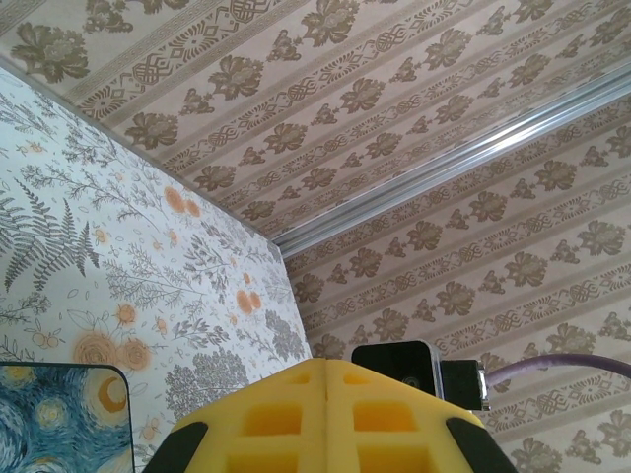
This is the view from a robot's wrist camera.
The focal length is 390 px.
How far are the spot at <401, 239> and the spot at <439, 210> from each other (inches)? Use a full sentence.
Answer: The distance from the spot at <401, 239> to the spot at <439, 210> is 3.9 in.
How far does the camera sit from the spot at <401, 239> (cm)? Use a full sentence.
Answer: In this image, the depth of the spot at <401, 239> is roughly 80.3 cm.
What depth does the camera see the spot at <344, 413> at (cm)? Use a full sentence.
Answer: From the viewpoint of this photo, the spot at <344, 413> is 6.6 cm away.
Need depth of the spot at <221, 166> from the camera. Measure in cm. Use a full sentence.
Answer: The depth of the spot at <221, 166> is 62.2 cm.
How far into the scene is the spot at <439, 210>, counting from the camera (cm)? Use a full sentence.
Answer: The camera is separated from the spot at <439, 210> by 79.4 cm.
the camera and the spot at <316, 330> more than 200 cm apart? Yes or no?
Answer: no
